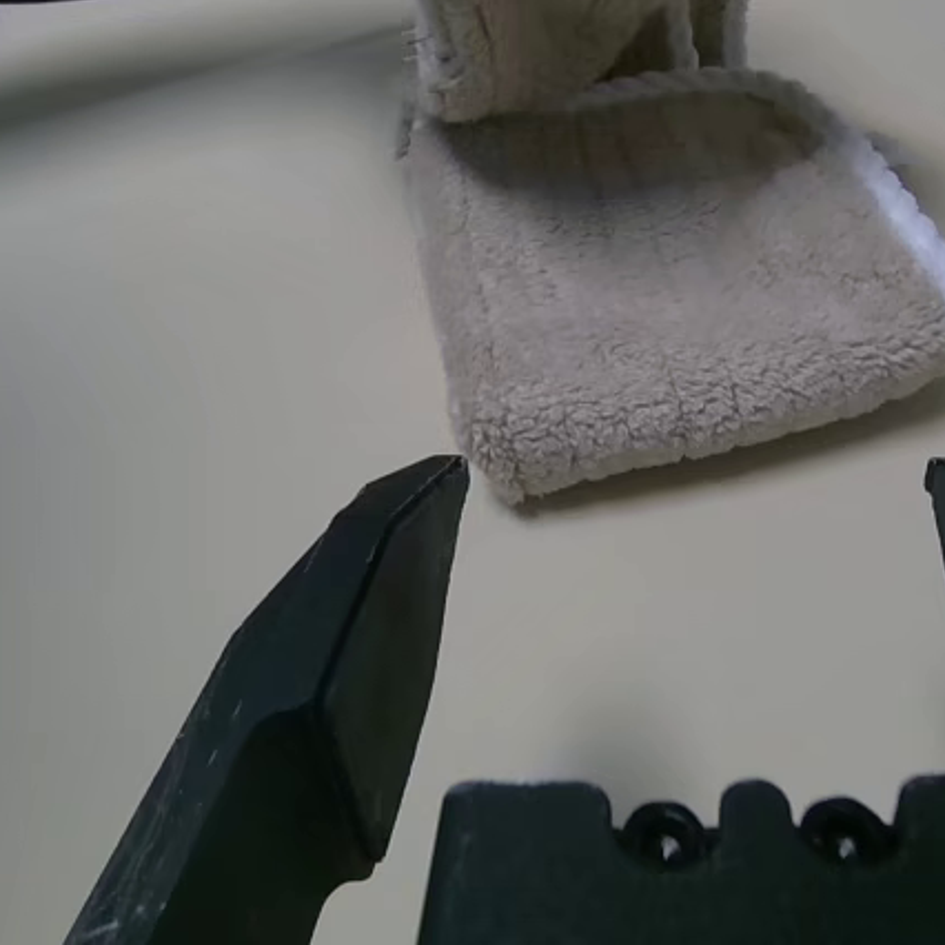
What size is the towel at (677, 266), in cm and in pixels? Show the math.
Actual span ≈ 13.6 cm
Edges: (436, 315), (923, 217)
Apparent span = sqrt((923 - 436)^2 + (315 - 217)^2) = 497 px
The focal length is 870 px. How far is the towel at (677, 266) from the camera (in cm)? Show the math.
Distance = focal length * actual span / apparent span = 870 * 13.6 / 497 = 23.8 cm
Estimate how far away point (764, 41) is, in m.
0.37
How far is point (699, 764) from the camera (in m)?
0.17
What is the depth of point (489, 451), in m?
0.21
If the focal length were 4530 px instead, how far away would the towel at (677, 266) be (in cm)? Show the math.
Distance = focal length * actual span / apparent span = 4530 * 13.6 / 497 = 124.0 cm
